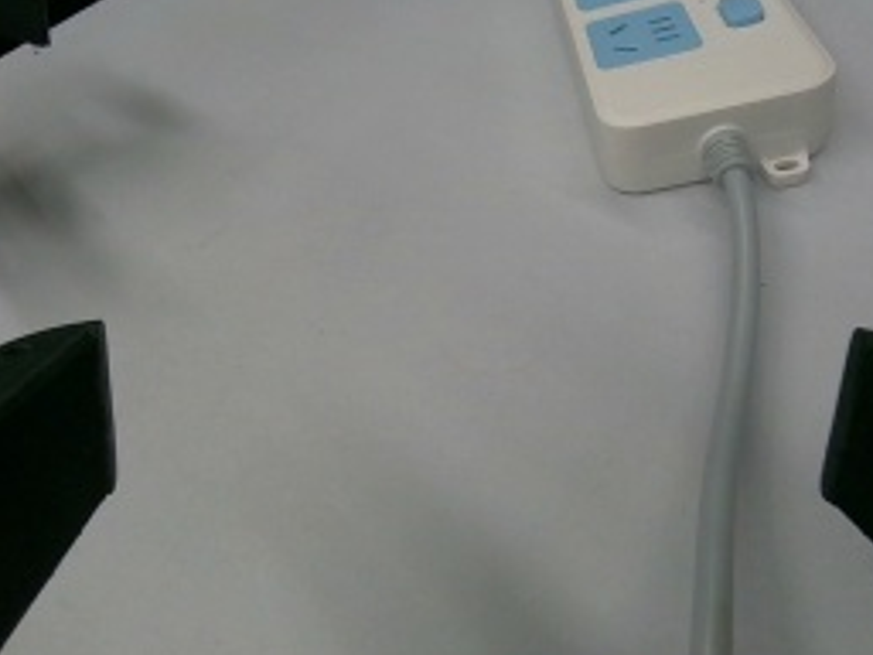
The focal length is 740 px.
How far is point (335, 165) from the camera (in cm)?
31.0
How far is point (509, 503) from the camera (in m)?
0.19
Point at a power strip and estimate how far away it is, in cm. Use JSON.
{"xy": [687, 39], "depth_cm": 24.5}
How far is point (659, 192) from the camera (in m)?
0.24
